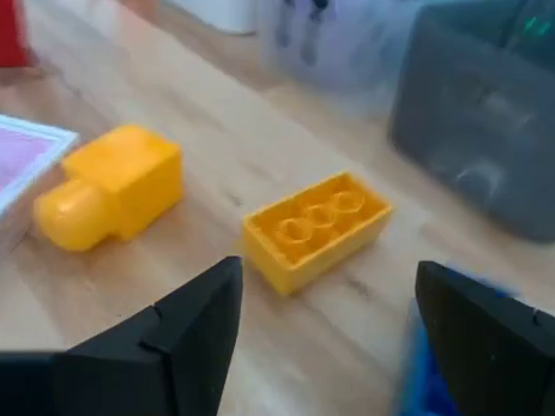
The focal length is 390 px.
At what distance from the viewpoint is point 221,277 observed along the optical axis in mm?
91

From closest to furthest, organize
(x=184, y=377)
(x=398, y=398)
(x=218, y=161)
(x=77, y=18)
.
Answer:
(x=184, y=377)
(x=398, y=398)
(x=218, y=161)
(x=77, y=18)

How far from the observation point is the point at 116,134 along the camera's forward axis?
0.581 feet

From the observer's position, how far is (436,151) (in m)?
0.225

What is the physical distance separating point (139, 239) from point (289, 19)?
0.628 ft

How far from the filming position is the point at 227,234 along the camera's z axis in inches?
7.27

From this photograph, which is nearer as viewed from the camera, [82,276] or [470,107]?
[82,276]

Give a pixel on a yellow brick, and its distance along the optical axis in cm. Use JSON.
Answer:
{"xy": [318, 228], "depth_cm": 16.5}

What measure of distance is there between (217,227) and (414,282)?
0.096 m

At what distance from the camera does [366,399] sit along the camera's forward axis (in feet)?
0.456

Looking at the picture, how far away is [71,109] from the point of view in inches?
9.31

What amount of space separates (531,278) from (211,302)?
18.2 cm

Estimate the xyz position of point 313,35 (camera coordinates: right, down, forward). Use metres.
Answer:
(0.025, -0.117, 0.264)

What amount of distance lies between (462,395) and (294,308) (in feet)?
0.284

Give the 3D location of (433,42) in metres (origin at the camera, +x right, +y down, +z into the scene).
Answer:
(0.081, -0.086, 0.199)

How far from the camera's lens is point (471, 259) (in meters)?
0.195

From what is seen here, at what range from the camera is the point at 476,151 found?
0.205 metres

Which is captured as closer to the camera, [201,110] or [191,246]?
[191,246]
